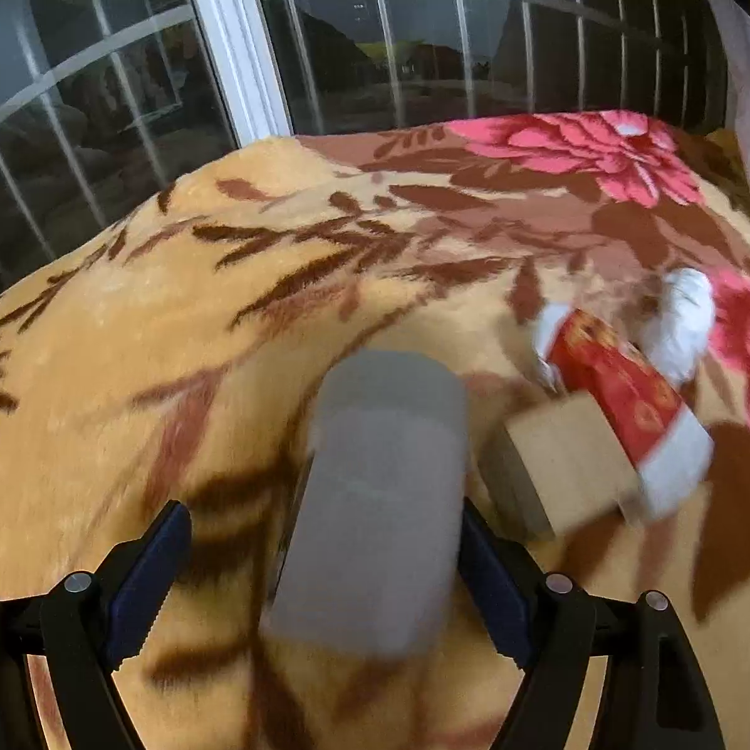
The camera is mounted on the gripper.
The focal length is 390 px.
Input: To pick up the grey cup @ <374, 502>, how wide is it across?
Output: about 1.6 in
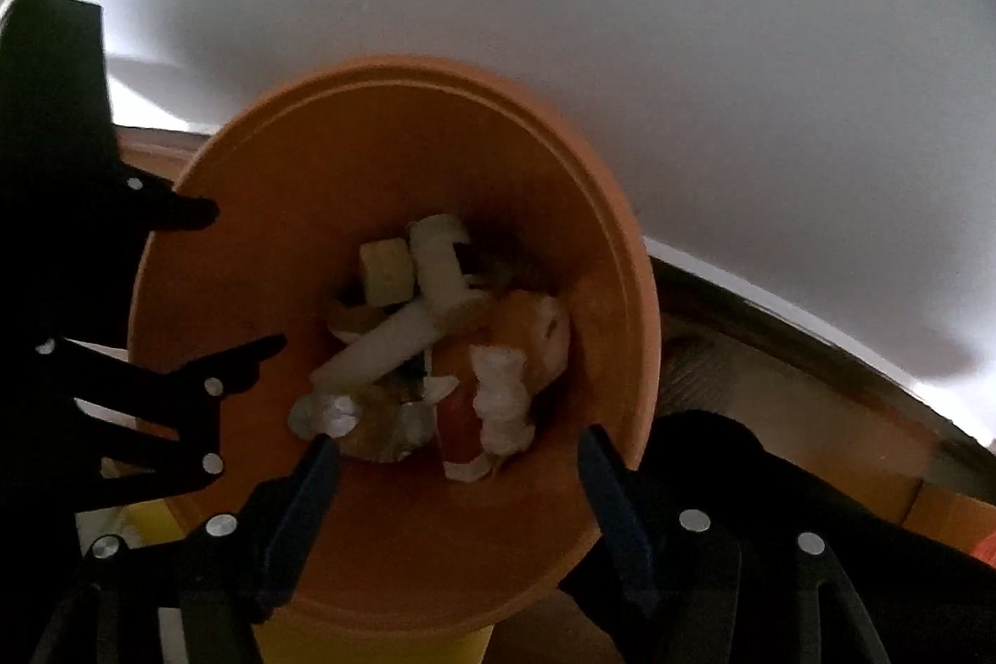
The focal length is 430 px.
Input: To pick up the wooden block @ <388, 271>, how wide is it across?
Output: about 1.5 in
